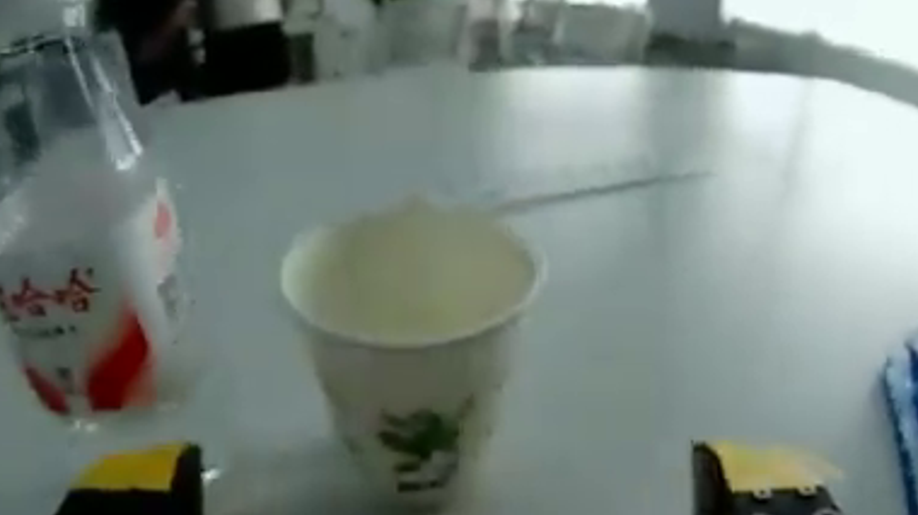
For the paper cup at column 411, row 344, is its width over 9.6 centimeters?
No.
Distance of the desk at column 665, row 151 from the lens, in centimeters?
50.3 centimeters.
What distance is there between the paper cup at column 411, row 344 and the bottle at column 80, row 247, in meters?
0.076 meters.
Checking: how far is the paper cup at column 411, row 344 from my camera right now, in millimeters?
111 millimeters.
